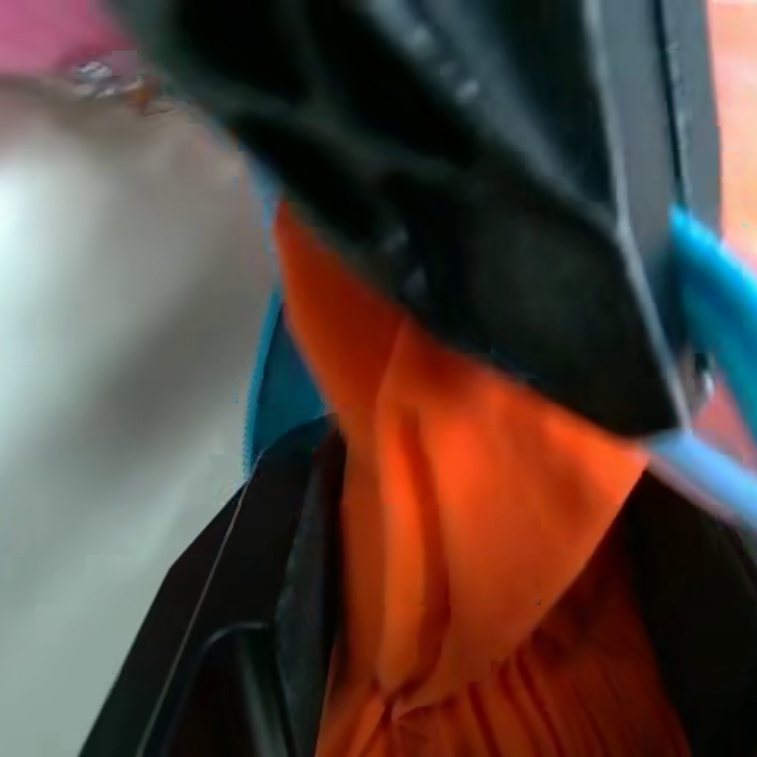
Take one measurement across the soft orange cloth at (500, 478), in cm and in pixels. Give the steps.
True size ≈ 3.4 cm
Edge pixels: (343, 491), (643, 467)
Apparent size = √((643 − 343)² + (491 − 467)²) = 301 px
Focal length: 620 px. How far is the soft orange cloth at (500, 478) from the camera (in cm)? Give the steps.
Depth = focal length × true size ÷ apparent size = 620 × 3.4 ÷ 301 = 7.0 cm
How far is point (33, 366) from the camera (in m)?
0.111
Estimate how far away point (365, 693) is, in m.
0.076
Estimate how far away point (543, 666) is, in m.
0.077
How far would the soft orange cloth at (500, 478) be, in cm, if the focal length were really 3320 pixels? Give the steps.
Depth = focal length × true size ÷ apparent size = 3320 × 3.4 ÷ 301 = 37.5 cm
